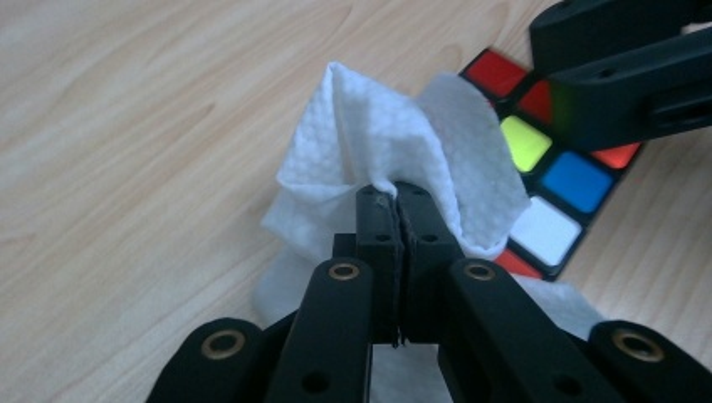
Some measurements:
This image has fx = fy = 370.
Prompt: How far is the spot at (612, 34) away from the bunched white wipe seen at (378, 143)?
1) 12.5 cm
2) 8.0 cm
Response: 2

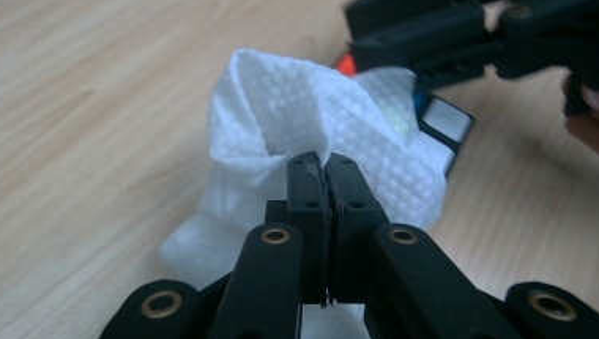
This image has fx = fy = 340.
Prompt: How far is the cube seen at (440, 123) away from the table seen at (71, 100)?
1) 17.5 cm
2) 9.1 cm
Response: 1

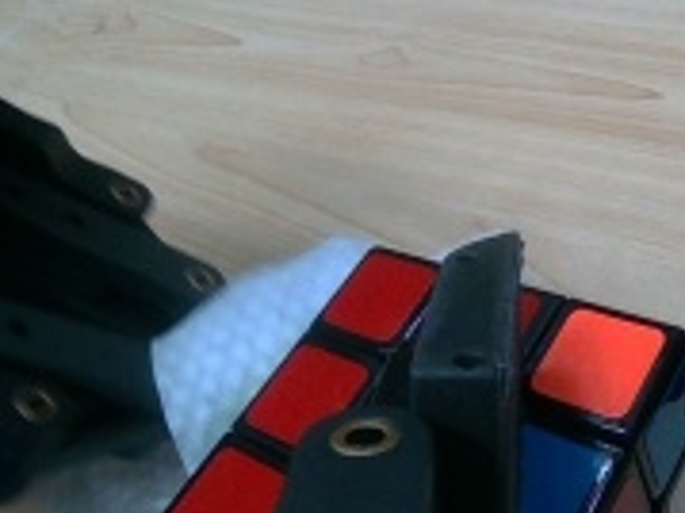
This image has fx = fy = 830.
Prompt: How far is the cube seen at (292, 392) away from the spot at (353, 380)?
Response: 0.8 cm.

